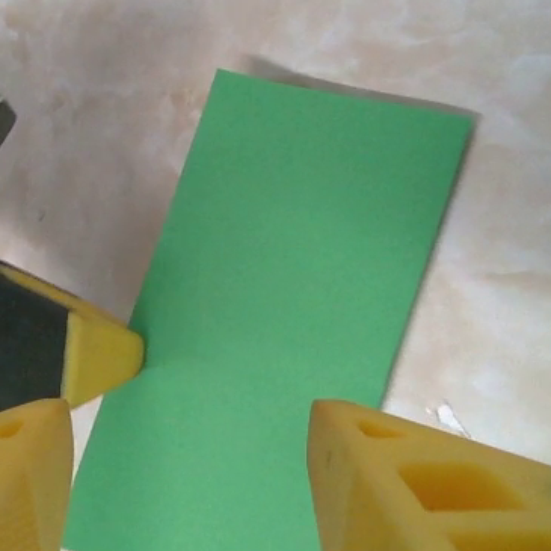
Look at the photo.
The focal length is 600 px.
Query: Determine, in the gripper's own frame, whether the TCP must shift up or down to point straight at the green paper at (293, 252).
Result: Down
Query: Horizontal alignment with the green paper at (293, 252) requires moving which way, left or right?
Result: Right
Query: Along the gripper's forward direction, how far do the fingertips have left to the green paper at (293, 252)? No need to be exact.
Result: 12 cm
